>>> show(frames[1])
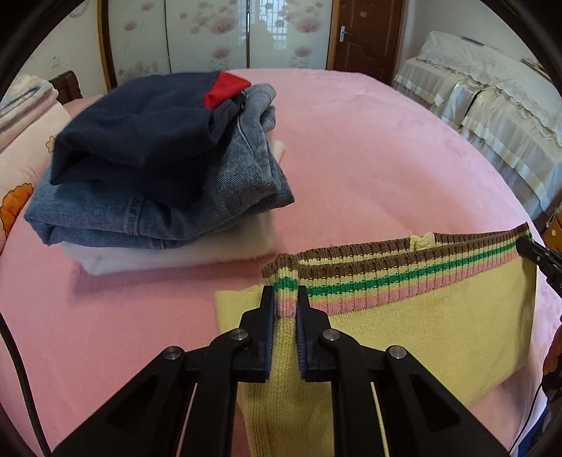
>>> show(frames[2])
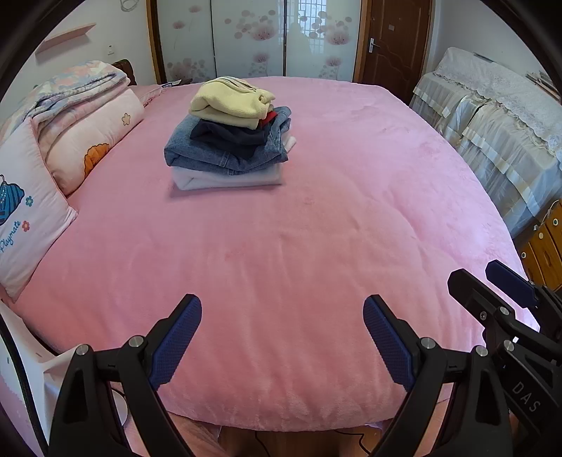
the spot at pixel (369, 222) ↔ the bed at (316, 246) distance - 13 centimeters
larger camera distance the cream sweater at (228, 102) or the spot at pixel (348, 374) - the cream sweater at (228, 102)
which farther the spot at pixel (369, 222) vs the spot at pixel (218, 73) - the spot at pixel (218, 73)
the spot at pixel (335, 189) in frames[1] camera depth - 28 centimeters
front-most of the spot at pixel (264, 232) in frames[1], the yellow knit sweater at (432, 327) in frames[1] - the yellow knit sweater at (432, 327) in frames[1]
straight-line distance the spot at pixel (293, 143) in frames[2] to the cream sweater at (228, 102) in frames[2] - 27 centimeters
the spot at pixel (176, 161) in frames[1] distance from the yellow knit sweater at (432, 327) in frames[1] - 20 centimeters
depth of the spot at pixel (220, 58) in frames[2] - 153 centimeters
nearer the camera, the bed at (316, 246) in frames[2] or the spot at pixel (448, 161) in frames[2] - the bed at (316, 246) in frames[2]
